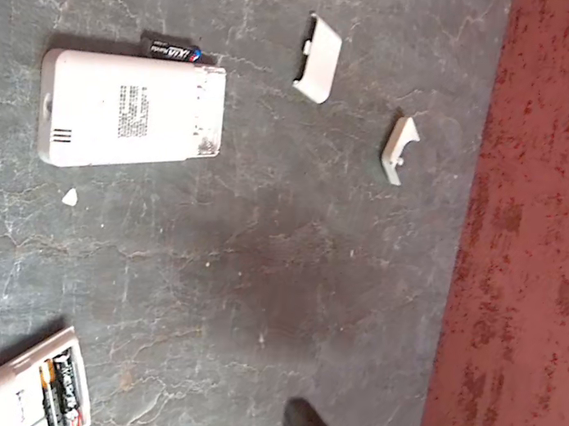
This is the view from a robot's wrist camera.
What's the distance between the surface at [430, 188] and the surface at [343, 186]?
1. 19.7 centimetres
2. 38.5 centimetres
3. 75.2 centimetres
1. 19.7 centimetres
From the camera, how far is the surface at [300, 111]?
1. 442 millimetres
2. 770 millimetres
1. 442 millimetres
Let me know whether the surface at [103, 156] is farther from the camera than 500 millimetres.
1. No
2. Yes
1. No
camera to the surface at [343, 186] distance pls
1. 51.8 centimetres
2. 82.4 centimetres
1. 51.8 centimetres
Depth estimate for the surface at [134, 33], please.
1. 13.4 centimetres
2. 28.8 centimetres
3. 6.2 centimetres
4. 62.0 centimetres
2. 28.8 centimetres
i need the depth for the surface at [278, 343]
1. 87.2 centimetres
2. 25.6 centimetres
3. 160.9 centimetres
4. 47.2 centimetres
4. 47.2 centimetres
